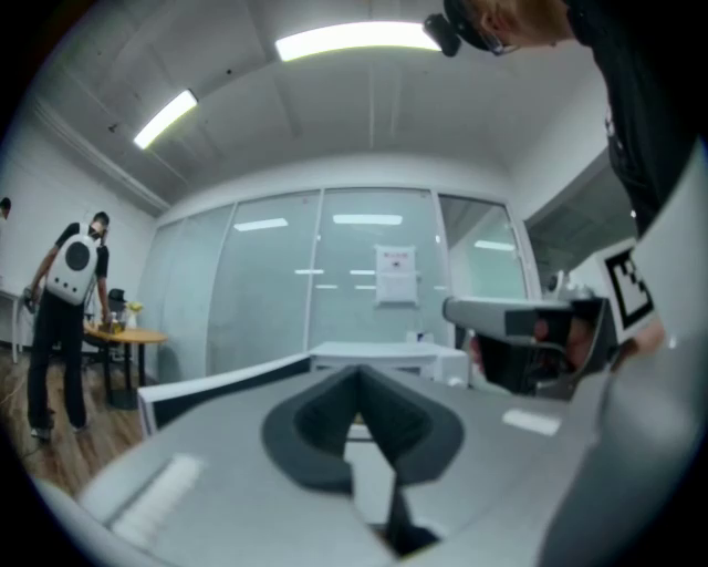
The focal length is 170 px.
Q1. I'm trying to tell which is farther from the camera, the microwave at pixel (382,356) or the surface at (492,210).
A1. the surface at (492,210)

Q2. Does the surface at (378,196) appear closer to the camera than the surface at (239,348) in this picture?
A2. nope

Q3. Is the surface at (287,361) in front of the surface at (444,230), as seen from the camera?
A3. yep

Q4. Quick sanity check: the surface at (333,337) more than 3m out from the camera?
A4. nope

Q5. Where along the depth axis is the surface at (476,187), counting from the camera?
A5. 1.41m

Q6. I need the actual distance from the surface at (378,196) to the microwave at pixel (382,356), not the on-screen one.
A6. 1.45m

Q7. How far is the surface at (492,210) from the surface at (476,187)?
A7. 0.32m

